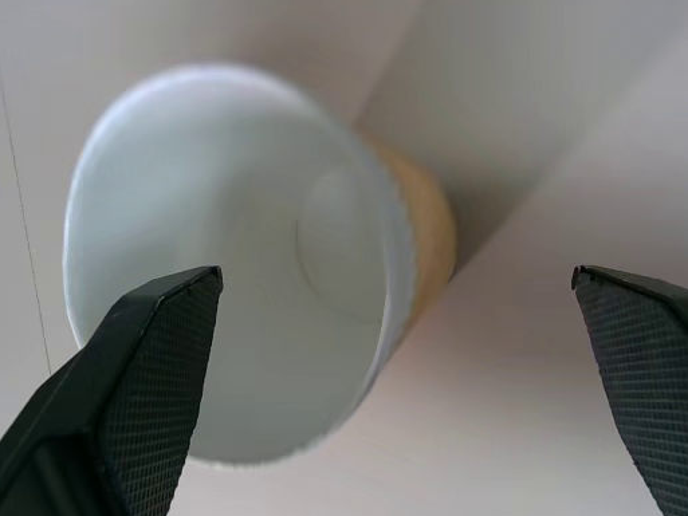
Could you tell me how far apart point (173, 164) and point (132, 118) really are? Reply in plain English. -> Taking depth into account, point (173, 164) and point (132, 118) are 1.7 cm apart.
Could you tell me how far apart point (665, 390) and point (647, 459) really are? Reply in plain English. -> Taking depth into account, point (665, 390) and point (647, 459) are 1.3 cm apart.
Could you tell me how far apart point (621, 329) and point (185, 78) really are? Reply in plain English. -> Taking depth into account, point (621, 329) and point (185, 78) are 8.8 cm apart.
Okay, point (173, 164) versus point (621, 329): which one's closer to the camera? Reply in plain English. -> Between point (173, 164) and point (621, 329), the one closer to the camera is point (621, 329).
